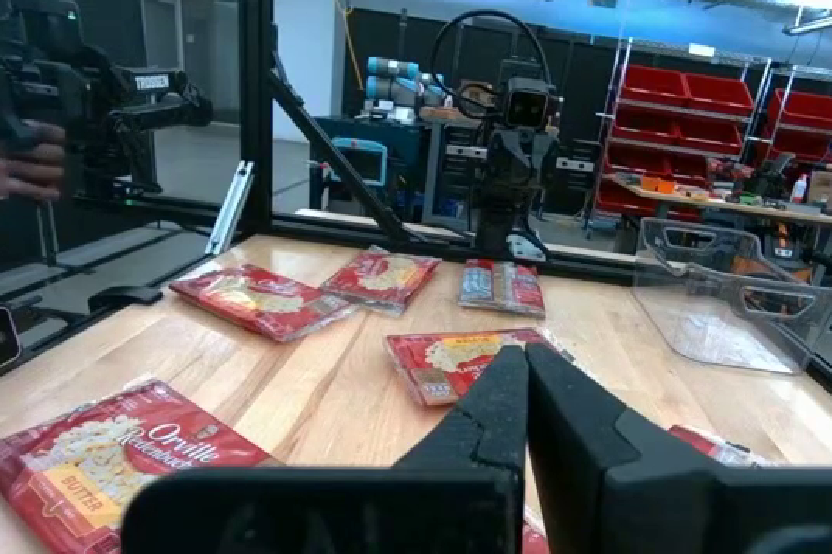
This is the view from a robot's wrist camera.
Prompt: From the point of view of a person staring straight into this camera, is the yellow tag at [98, 508] toward their left or right?
Response: Right.

Prompt: If the gripper's shell got scuffed by the yellow tag at [98, 508], which side, right or left in the camera's view, would the scuff least likely be on?
Response: Right.

Prompt: Sliding the red packet at [70, 469] straight sideways out of the frame, which way is the longer trip, right or left?
Response: Right.

Prompt: Which border of the image, right or left, is nearer to the red packet at [70, 469]?
Response: Left.

